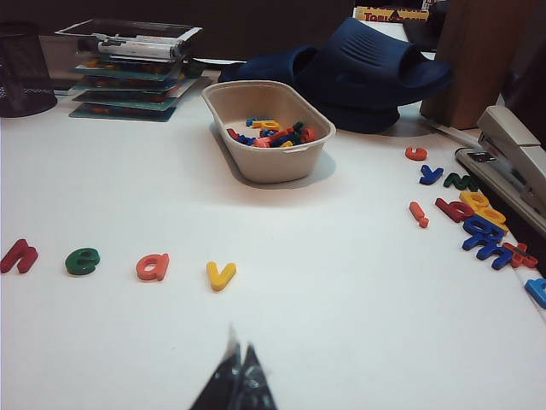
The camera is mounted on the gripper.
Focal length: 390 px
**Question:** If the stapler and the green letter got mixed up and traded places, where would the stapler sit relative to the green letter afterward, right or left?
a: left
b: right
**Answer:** a

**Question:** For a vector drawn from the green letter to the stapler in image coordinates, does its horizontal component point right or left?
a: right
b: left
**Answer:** a

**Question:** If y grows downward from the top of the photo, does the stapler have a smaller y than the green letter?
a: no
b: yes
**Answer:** b

